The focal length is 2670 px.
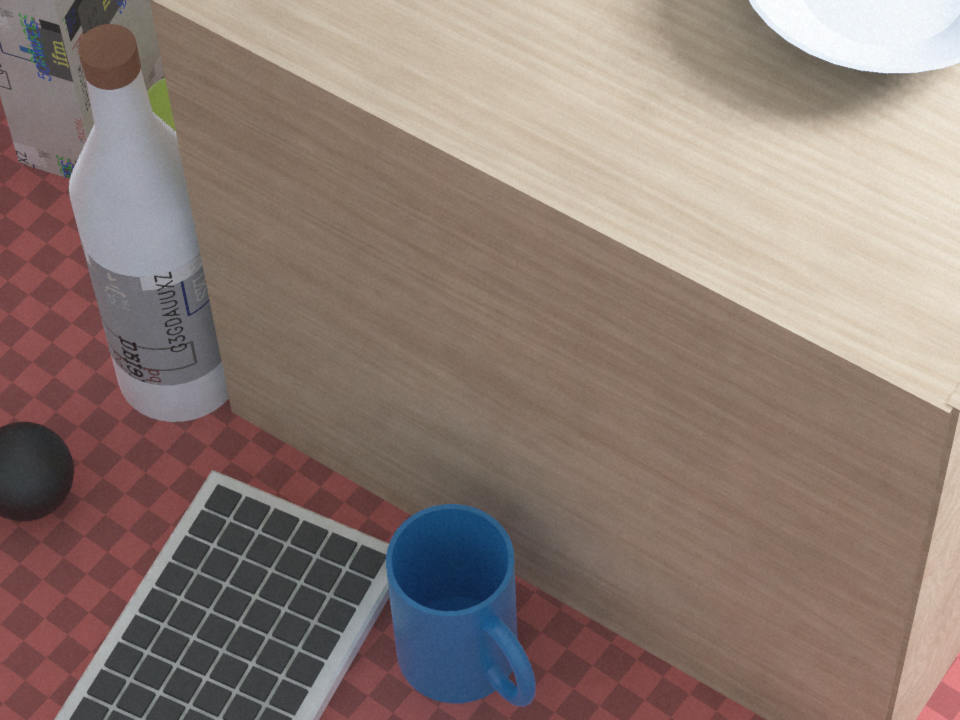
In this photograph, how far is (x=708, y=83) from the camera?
1.254 meters

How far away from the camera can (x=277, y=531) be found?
1.538m

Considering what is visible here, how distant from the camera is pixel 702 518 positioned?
4.435 ft

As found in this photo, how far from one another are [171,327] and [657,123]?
0.390m

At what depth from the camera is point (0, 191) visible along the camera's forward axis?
170.2 centimetres

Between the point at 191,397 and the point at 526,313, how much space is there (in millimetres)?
343

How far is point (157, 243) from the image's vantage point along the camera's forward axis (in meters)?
1.454

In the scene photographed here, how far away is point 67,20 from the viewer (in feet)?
5.178

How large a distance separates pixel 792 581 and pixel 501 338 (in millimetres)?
191

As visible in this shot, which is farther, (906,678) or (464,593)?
(464,593)

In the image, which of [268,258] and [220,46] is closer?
[220,46]

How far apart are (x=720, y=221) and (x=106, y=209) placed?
387 mm

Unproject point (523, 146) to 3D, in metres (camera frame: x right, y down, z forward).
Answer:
(0.020, -0.099, 1.237)

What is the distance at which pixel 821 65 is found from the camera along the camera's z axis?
1.258m

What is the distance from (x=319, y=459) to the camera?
1.579 m

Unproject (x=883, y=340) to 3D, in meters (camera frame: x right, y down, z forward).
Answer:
(0.177, -0.009, 1.171)

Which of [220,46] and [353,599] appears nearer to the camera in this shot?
[220,46]
